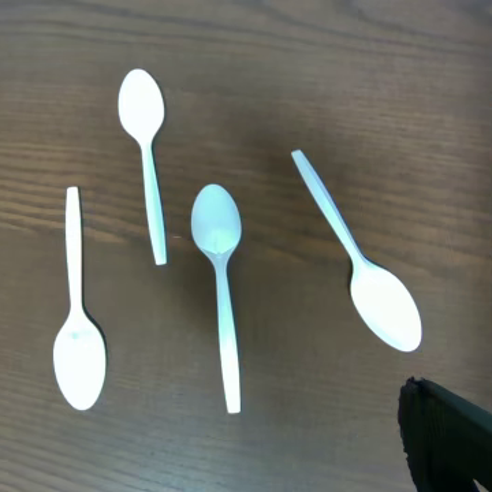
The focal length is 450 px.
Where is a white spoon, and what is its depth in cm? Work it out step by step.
Location: (78, 349)
Opposite edges: (79, 205), (79, 409)
Span in pixels = 409 - 205 = 204 px
Real span ≈ 15.4 cm
Depth = focal length * real span / span in pixels = 450 * 15.4 / 204 = 34.0 cm
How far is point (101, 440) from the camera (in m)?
0.297
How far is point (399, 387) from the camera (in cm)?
29.0
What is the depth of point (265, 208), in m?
0.340
